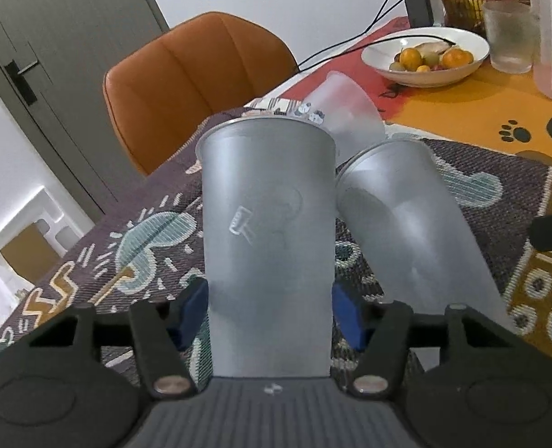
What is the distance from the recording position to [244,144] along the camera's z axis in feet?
0.475

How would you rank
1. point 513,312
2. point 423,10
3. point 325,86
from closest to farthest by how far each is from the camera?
1. point 513,312
2. point 325,86
3. point 423,10

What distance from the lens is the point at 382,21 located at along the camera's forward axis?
70.1 centimetres

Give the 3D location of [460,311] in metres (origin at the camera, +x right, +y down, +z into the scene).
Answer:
(0.055, 0.027, 0.088)

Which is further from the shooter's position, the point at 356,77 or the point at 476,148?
the point at 356,77

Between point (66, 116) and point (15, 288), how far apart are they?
0.809 meters

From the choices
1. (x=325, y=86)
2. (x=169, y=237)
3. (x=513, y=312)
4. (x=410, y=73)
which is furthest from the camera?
(x=410, y=73)

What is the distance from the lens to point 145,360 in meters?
0.069

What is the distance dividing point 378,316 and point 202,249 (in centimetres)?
24.7

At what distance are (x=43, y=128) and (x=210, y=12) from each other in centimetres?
100.6

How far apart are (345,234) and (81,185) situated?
151.5cm

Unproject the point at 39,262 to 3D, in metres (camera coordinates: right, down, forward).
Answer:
(-1.108, 0.195, 1.306)

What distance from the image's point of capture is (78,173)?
4.555ft

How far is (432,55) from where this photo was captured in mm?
415

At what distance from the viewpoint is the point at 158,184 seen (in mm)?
447

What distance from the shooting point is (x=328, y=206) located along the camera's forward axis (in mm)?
148

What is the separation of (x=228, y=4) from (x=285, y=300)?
4.200 feet

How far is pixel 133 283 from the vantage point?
321mm

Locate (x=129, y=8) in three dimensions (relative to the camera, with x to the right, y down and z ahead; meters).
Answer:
(-0.696, -1.016, 1.259)

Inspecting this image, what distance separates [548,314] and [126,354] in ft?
1.075

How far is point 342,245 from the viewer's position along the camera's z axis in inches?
10.50

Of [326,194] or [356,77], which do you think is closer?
[326,194]

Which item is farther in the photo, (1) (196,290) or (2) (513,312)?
(2) (513,312)
